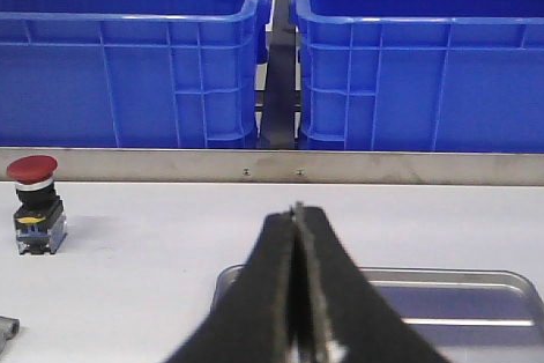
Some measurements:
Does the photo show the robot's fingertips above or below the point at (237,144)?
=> below
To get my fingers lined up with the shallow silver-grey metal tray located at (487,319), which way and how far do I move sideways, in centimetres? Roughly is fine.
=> 14 cm right
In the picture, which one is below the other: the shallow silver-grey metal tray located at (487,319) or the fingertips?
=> the shallow silver-grey metal tray located at (487,319)
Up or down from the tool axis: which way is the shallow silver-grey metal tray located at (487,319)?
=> down
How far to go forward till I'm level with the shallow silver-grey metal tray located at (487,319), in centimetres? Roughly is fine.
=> ~22 cm
